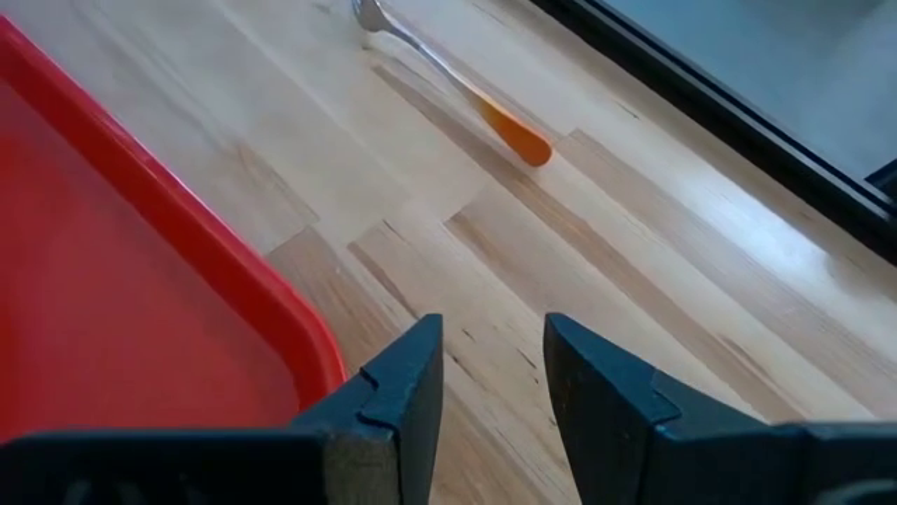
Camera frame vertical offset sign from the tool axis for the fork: up
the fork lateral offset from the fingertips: right: 27 millimeters
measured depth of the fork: 263 millimeters
